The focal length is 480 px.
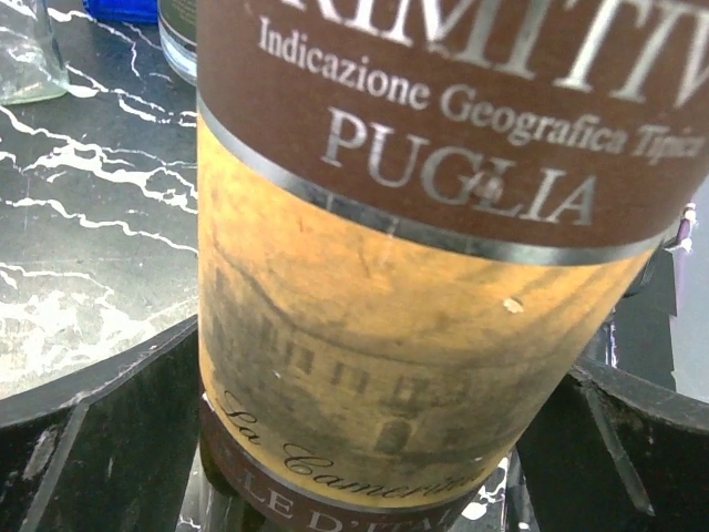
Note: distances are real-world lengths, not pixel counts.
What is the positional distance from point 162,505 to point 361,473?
5.9cm

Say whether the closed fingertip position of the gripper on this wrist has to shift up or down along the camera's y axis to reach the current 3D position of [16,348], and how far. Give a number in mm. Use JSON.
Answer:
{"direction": "down", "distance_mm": 23}

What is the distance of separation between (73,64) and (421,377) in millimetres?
369

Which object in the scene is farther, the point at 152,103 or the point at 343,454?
the point at 152,103

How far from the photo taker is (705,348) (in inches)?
14.68

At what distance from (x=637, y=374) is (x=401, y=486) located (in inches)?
12.87

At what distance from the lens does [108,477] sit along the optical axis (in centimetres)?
8.9

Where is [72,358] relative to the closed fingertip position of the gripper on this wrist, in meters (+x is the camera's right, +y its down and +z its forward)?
(-0.147, 0.029, 0.100)

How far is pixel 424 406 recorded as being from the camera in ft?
0.231

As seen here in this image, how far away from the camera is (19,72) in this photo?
28.8 centimetres

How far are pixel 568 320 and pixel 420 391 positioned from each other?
0.023 m

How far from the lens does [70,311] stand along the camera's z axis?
25.9cm

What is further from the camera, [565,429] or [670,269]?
[670,269]

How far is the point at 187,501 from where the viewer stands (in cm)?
23.4

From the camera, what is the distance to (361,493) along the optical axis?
0.086 m

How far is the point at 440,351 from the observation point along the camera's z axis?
0.207 ft

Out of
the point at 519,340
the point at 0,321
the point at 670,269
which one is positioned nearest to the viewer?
the point at 519,340

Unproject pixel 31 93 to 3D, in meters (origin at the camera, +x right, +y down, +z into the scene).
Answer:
(-0.203, -0.108, 0.303)

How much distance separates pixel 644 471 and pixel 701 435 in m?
0.016

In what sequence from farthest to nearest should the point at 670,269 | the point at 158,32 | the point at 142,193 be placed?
the point at 670,269 > the point at 158,32 > the point at 142,193

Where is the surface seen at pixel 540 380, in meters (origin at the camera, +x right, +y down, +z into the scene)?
(0.029, 0.018, 0.073)

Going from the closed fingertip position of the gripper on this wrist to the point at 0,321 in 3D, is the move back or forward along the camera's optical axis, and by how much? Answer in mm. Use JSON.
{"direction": "forward", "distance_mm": 99}

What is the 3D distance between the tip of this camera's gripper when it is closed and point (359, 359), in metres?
0.083

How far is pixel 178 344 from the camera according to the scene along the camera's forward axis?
123mm

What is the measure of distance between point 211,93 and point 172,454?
9.4 centimetres

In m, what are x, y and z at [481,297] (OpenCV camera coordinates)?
(0.015, 0.004, 0.057)

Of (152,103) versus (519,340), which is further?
(152,103)
